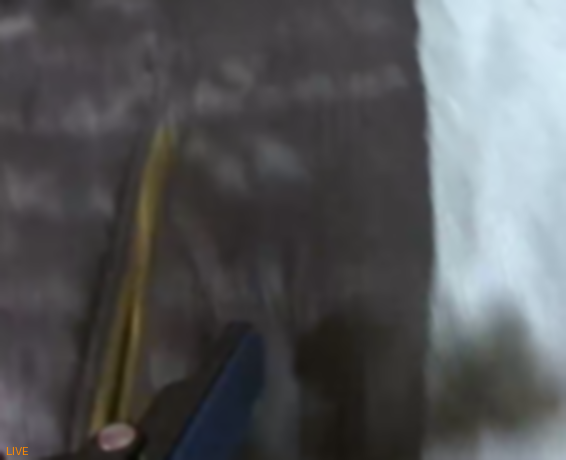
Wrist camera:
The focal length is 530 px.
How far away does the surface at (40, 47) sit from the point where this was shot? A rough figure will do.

Looks like 0.24m.

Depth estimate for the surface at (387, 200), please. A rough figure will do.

Close to 0.17m.

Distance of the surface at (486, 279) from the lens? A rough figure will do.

Roughly 0.17m.

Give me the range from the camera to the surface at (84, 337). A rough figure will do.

Estimated at 0.17m.

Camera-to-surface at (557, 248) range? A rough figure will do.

That's 0.17m.

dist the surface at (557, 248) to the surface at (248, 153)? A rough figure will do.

About 0.12m apart.

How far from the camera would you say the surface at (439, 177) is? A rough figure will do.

Approximately 0.19m.

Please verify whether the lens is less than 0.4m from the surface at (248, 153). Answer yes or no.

yes

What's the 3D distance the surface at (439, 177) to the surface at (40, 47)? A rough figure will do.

Looks like 0.21m.

